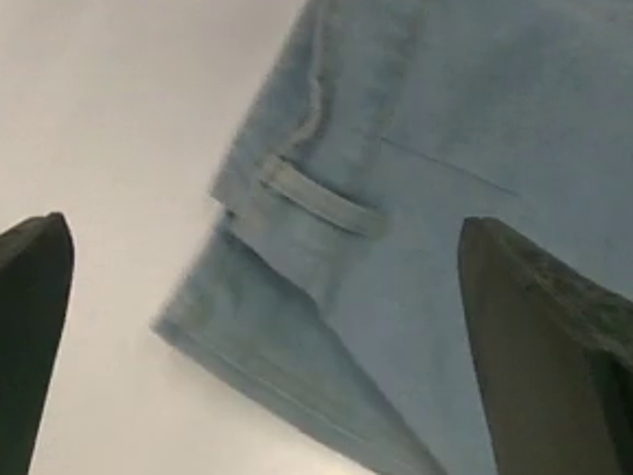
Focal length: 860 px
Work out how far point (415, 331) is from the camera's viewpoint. That's 392 mm.
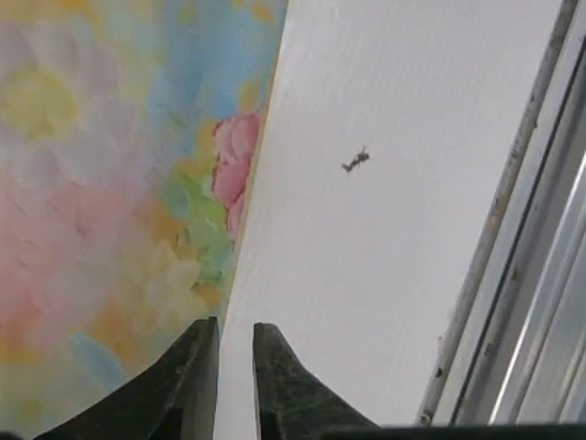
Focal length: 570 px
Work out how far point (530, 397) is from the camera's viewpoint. That's 280 mm.
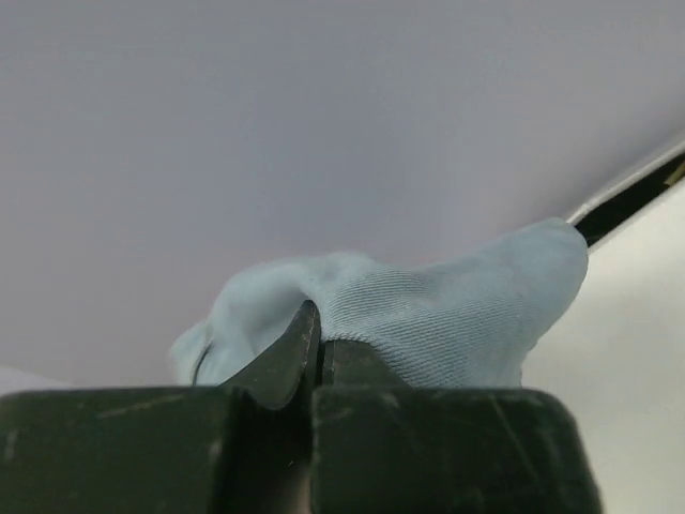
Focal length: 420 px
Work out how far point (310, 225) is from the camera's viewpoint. That's 488 mm.
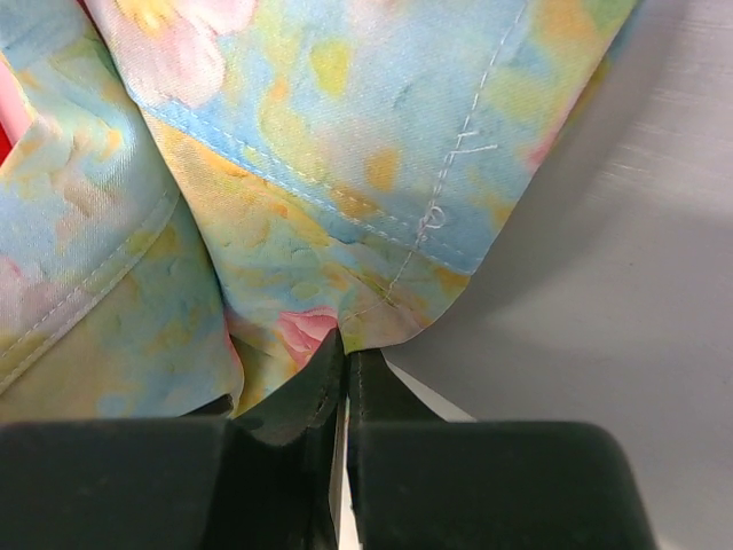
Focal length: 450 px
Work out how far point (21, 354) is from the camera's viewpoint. That's 99 mm.
